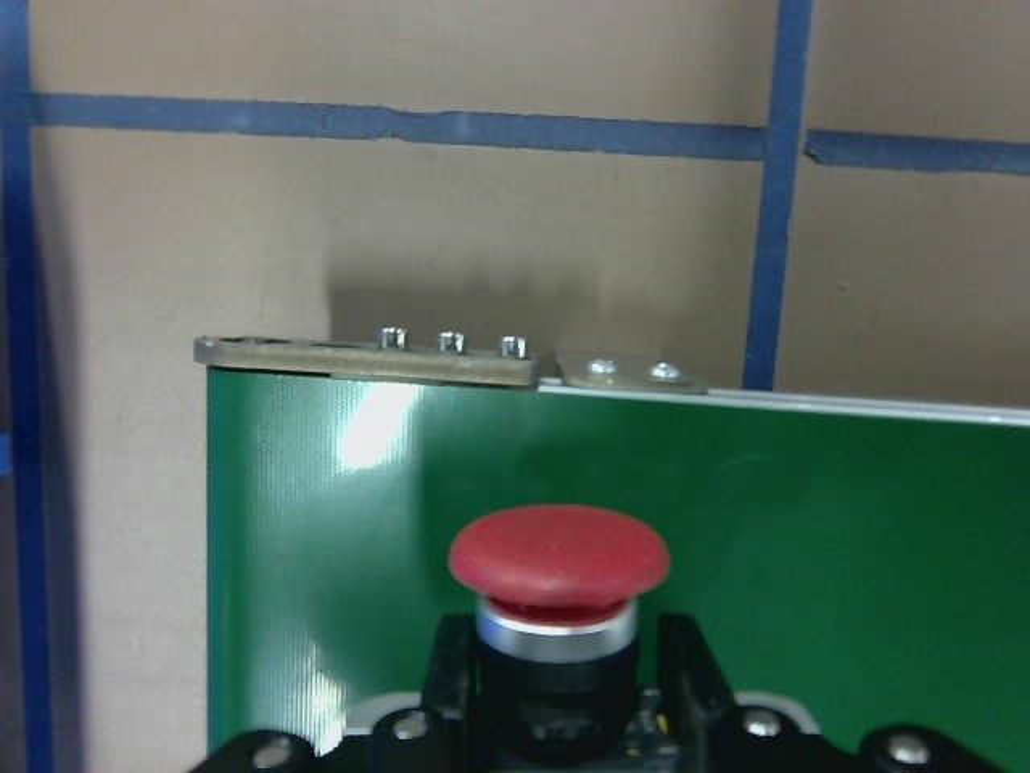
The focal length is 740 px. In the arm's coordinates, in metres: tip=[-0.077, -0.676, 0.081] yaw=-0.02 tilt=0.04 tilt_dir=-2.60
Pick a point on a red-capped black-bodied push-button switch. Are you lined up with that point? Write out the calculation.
Red-capped black-bodied push-button switch: at (560, 558)
Where the gripper would land: (577, 656)
Error right in the picture ≈ -0.004 m
Error up in the picture ≈ 0.029 m
Picture right, in the arm's axes = (cos(yaw), sin(yaw)) = (cos(-0.02), sin(-0.02)) = (1.000, -0.020)
Picture up, in the arm's axes = (-sin(yaw), cos(yaw)) = (0.020, 1.000)
Move = error right · picture right + error up · picture up = -0.004 · (1.000, -0.020) + 0.029 · (0.020, 1.000) = (-0.003, 0.029) m
Target = tip + move = (-0.077, -0.676) + (-0.003, 0.029) = (-0.080, -0.647) m
Length of the move = √((-0.003)² + 0.029²) = 0.029 m
Lined up (within 0.02 m)? 0.029 ≥ 0.02, so no
